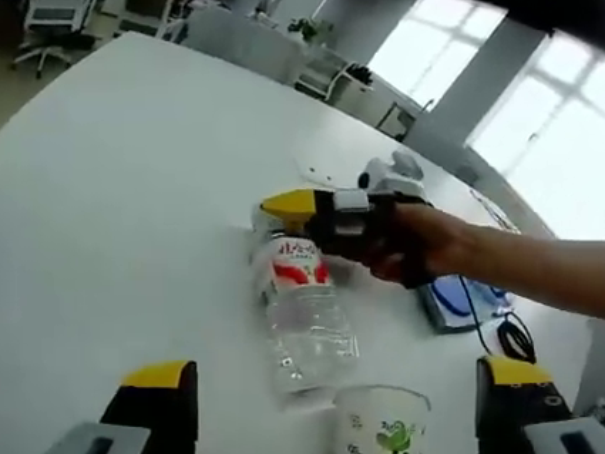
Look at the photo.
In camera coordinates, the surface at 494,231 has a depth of 27.2 cm.
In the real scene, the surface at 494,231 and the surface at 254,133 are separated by 40.9 cm, point to point.
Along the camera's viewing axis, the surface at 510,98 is 226.1 cm out.
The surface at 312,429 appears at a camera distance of 17.9 cm.
